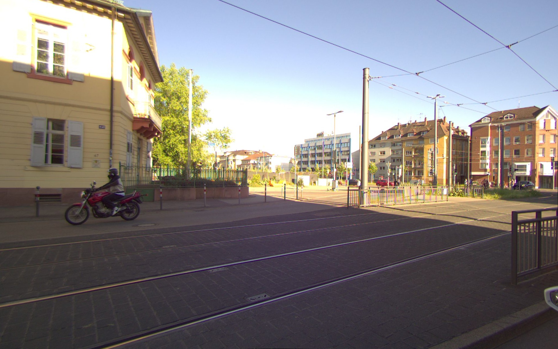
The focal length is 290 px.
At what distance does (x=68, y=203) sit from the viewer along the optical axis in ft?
40.5

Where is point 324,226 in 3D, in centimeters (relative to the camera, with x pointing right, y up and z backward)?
(122, -132, -795)

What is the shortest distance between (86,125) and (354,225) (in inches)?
504

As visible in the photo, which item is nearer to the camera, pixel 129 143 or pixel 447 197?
pixel 129 143

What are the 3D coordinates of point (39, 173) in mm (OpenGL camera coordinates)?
(-10442, 139, -12383)

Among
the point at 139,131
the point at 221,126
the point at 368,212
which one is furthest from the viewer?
the point at 221,126

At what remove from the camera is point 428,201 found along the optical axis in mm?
15816

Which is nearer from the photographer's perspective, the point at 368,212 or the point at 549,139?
the point at 368,212

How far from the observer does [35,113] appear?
12249mm

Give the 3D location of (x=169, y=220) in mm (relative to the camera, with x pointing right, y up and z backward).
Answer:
(-3468, -1308, -8863)

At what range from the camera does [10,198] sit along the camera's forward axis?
11.9 m

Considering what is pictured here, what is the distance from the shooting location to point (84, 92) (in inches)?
520

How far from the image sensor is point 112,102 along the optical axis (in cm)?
1376

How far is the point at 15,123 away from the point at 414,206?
1792 cm

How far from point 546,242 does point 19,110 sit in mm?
17232

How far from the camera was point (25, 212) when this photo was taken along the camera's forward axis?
996 cm

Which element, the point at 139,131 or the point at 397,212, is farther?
the point at 139,131

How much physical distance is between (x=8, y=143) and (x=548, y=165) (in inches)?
3737

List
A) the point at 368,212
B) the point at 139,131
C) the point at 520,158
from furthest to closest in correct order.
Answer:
the point at 520,158 > the point at 139,131 > the point at 368,212

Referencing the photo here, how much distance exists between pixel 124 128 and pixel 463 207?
57.1ft

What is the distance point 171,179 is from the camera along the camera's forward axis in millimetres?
15548

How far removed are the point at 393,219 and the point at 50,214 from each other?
1156 cm

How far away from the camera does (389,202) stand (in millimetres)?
14559
